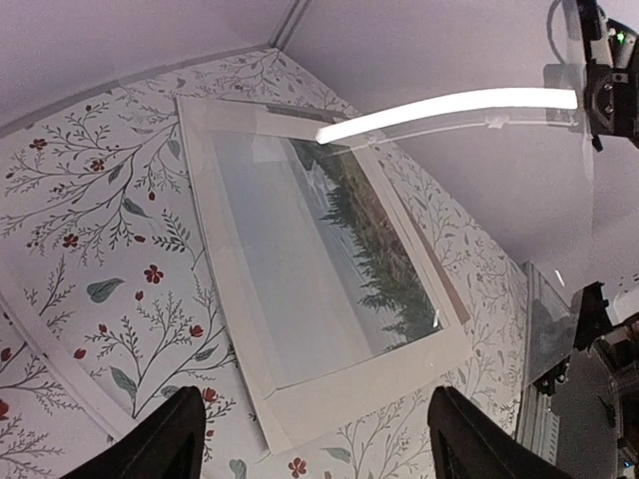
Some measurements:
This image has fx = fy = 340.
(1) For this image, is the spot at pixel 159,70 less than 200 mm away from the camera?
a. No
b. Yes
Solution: a
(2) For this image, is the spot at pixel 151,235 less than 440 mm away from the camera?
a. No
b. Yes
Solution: b
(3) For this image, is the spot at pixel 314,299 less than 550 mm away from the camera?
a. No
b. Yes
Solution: b
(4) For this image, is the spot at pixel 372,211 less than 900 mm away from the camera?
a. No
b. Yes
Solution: b
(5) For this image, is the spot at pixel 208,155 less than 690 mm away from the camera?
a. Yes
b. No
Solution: a
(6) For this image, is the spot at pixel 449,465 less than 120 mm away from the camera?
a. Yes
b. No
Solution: a
